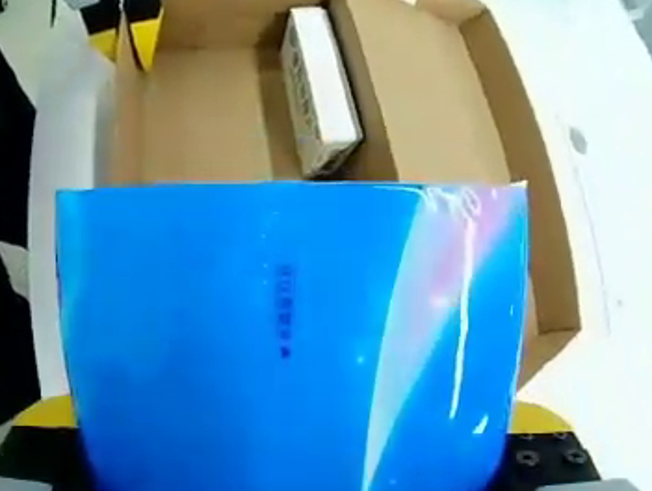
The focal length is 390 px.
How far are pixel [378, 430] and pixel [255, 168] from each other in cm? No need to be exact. 25
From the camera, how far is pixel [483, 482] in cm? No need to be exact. 7
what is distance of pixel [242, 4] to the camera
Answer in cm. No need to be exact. 25
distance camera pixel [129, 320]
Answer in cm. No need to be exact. 6
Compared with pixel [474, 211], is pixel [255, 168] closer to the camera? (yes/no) No.
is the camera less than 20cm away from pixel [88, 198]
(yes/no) Yes.
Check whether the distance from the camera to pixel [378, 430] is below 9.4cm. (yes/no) Yes.
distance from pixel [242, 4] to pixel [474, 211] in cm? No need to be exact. 26
